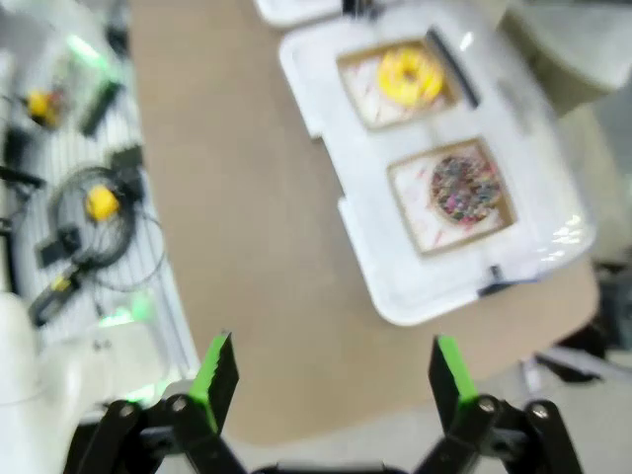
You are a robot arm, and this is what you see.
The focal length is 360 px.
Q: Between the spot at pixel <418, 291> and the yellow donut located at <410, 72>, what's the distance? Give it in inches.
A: 12.0 inches
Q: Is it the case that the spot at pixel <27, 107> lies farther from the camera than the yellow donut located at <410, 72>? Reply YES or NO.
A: YES
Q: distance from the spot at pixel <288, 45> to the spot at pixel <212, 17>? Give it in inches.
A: 7.5 inches
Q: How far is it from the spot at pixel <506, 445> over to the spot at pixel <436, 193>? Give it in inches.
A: 14.6 inches
